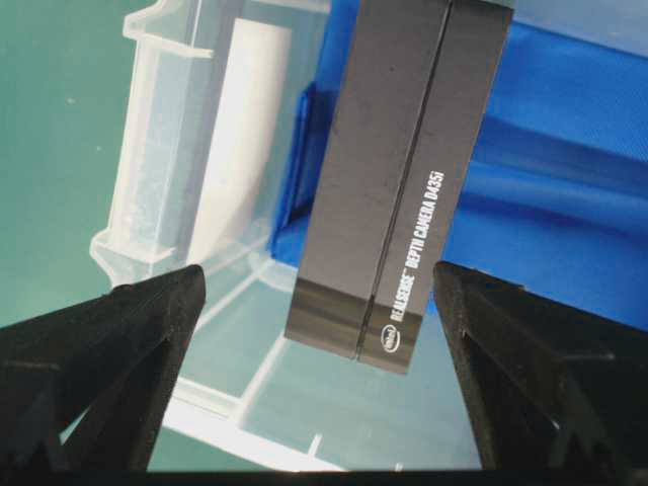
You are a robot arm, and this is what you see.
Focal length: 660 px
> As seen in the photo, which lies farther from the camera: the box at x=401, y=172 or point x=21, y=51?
Point x=21, y=51
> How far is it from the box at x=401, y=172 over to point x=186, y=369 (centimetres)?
11.1 centimetres
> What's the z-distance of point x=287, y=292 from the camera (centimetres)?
34.6 centimetres
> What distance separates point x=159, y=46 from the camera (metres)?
0.203 metres
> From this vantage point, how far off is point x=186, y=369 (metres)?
0.255 metres
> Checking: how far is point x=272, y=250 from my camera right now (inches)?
13.8 inches
